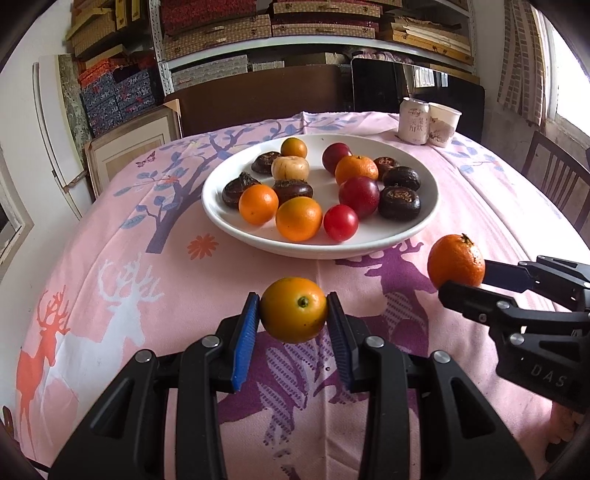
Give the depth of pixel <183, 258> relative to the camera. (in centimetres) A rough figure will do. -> 20 cm
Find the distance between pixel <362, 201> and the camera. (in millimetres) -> 188 mm
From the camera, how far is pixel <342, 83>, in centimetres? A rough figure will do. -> 90 cm
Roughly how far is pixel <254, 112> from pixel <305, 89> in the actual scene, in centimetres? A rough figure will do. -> 27 cm
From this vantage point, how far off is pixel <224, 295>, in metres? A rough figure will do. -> 0.17 m
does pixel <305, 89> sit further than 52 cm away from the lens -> yes
